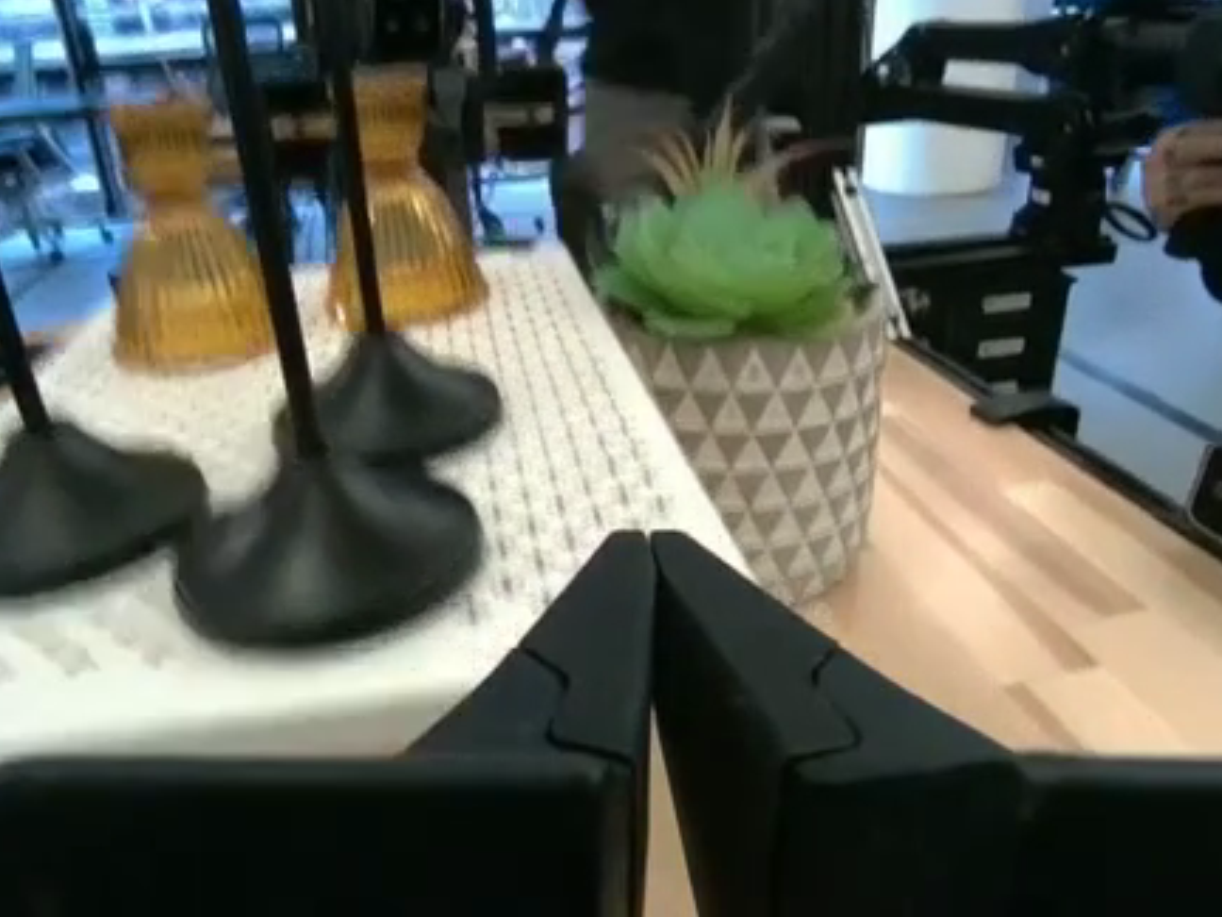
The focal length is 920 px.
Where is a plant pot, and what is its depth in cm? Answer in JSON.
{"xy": [773, 406], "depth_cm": 37.6}
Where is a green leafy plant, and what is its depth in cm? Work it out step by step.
Location: (722, 270)
Opposite edges: (618, 227), (833, 227)
Size in the image = 833 − 618 = 215 px
Actual size ≈ 9.2 cm
Depth = focal length × actual size ÷ size in the image = 920 × 9.2 ÷ 215 = 39.4 cm
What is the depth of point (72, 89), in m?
4.079
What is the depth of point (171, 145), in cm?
33.8
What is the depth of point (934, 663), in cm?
38.5
